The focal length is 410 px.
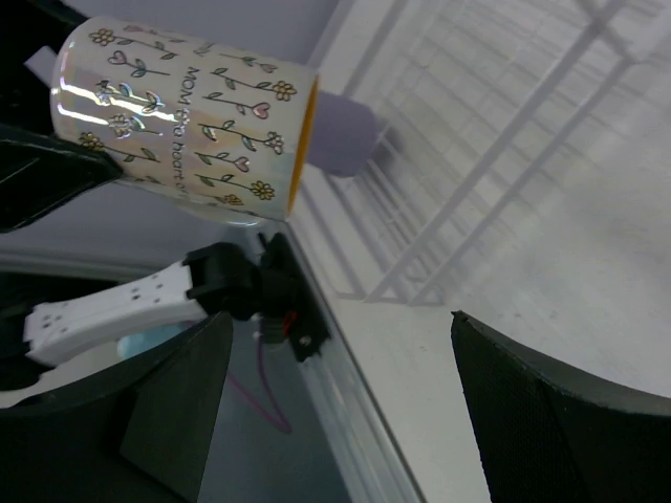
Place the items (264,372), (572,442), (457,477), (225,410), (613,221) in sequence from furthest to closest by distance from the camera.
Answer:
(225,410) > (264,372) > (457,477) > (613,221) > (572,442)

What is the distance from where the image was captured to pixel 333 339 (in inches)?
20.16

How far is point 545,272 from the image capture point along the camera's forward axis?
0.329 metres

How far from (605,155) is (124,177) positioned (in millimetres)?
323

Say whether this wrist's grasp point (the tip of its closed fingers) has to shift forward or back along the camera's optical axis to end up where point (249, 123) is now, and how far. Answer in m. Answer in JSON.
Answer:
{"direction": "forward", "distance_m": 0.036}

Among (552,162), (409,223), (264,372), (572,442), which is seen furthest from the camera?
(264,372)

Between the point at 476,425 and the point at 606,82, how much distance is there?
305 millimetres

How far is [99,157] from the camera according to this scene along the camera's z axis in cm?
19.0

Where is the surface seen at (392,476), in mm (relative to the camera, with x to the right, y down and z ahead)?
(49, 221, 414)

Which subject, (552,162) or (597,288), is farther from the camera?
(552,162)

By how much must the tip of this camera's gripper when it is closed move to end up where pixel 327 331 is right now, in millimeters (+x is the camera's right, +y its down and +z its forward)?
(-19, 75, 371)

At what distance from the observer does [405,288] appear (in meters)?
0.438

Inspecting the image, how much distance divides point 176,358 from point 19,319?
46.3 centimetres

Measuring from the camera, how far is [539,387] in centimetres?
8.4

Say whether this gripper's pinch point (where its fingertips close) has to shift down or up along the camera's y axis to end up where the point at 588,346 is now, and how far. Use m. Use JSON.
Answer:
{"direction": "down", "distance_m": 0.047}

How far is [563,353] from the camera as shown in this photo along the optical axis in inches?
12.25

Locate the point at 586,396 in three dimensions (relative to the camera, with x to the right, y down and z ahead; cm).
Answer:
(4.4, 2.5, 7.5)

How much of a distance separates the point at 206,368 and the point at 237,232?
2.203 ft

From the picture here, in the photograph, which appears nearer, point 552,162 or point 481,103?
point 552,162

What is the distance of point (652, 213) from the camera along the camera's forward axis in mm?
279

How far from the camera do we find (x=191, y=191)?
0.205 m

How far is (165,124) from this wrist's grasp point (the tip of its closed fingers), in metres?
0.116

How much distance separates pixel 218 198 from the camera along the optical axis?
20.7 cm

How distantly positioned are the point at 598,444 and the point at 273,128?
0.167 metres

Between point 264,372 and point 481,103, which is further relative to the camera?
point 264,372

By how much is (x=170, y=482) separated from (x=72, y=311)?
1.444 ft

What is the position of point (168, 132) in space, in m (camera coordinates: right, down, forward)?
(-0.079, -0.057, 0.185)
